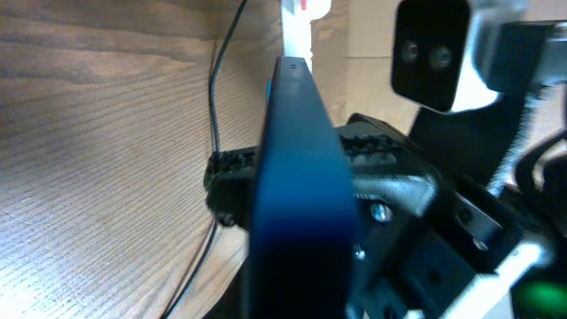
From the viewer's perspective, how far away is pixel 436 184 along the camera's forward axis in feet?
0.36

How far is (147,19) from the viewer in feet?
0.71

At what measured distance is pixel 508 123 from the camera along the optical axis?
0.11m

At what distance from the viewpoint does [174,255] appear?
10.81 inches

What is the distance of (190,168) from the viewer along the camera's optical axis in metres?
0.28

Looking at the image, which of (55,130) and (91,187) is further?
(91,187)

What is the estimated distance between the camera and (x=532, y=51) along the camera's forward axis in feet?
0.30

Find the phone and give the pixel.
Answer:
(297, 177)

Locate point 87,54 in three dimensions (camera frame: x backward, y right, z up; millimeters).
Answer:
(-179, -125, 66)

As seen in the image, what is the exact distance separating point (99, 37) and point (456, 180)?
22.0 cm

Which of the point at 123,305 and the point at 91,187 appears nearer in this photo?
the point at 91,187

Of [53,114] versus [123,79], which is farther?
[123,79]

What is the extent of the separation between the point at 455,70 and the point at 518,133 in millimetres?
33

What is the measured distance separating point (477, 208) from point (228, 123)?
0.881ft

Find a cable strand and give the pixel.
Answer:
[213,104]

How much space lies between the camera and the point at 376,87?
0.82 metres

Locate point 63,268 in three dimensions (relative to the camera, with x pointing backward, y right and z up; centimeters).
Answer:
(-18.3, -14.3, -7.0)

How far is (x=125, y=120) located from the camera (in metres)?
0.21

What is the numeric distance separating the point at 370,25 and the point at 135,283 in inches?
31.00
